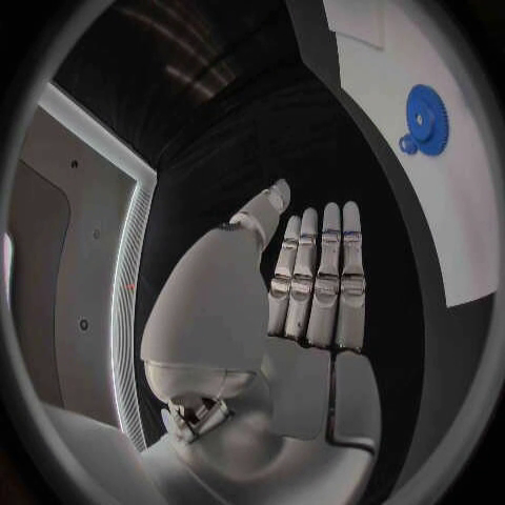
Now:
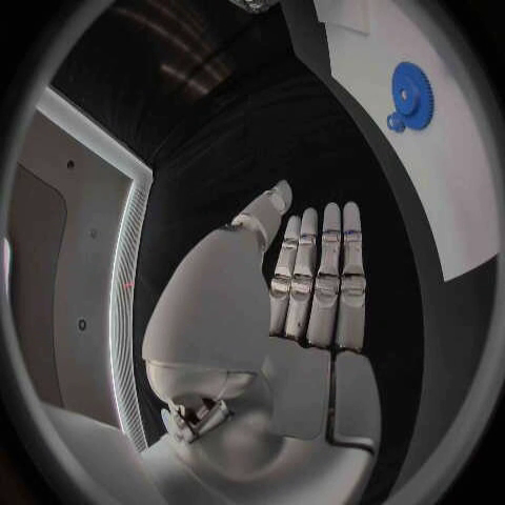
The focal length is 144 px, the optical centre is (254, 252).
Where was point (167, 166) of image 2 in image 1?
[171, 169]
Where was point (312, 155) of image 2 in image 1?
[317, 162]
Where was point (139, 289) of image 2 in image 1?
[141, 291]
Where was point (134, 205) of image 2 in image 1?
[137, 207]
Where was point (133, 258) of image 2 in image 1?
[136, 259]
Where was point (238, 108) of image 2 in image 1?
[243, 113]
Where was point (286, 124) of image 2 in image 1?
[291, 130]
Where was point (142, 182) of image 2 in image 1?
[146, 184]
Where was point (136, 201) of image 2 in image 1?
[139, 203]
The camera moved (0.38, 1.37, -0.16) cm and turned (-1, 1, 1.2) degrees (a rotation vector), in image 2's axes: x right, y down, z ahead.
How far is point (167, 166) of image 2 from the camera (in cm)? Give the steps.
Same point in image 1: (171, 169)
Lens distortion: too large to triangulate
Depth by eye ~ 111.2 cm
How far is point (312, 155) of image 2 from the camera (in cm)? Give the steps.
Same point in image 1: (317, 162)
Lens distortion: too large to triangulate
Depth by eye ~ 57.6 cm
